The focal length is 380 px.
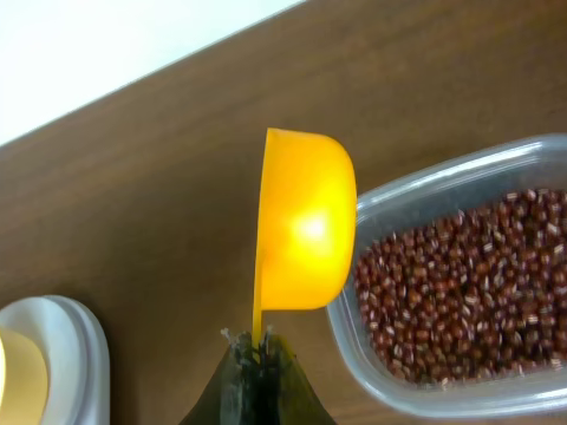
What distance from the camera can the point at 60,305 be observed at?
315 millimetres

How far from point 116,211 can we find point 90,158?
96 mm

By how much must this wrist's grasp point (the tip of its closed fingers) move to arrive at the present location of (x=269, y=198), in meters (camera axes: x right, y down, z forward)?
(0.001, -0.039, 0.014)

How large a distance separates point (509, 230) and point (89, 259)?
0.358m

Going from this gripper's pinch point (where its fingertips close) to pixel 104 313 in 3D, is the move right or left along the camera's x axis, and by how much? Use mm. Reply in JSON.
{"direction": "left", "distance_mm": 158}

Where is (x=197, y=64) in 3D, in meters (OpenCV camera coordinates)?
(-0.100, -0.173, 0.442)

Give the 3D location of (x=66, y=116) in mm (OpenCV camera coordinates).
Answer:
(-287, -128, 491)

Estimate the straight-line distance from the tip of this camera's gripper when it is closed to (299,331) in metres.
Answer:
0.191

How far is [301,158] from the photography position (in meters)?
0.116

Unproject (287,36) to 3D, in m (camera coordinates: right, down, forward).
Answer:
(0.004, -0.190, 0.412)

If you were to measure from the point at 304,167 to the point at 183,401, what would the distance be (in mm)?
244

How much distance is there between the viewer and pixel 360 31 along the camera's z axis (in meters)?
0.380

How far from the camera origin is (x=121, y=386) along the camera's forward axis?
30.5 centimetres

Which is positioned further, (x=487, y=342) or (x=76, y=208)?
(x=76, y=208)

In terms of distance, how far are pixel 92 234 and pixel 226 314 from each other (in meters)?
0.183

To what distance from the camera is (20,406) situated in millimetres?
249

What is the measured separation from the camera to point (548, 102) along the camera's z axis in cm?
28.8

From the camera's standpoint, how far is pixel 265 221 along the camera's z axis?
10.8 centimetres

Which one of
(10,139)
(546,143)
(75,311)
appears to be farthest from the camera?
(10,139)

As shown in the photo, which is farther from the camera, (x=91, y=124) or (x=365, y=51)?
(x=91, y=124)

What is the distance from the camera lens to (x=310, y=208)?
0.109 metres

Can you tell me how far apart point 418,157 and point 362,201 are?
0.361 feet

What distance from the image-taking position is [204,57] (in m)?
0.443

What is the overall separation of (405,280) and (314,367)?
92mm

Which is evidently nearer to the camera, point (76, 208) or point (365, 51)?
point (365, 51)

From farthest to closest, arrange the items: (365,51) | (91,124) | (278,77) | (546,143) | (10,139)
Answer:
(10,139) → (91,124) → (278,77) → (365,51) → (546,143)

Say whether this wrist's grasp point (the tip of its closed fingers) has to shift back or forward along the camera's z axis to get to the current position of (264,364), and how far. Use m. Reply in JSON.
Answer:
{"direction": "back", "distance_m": 0.018}
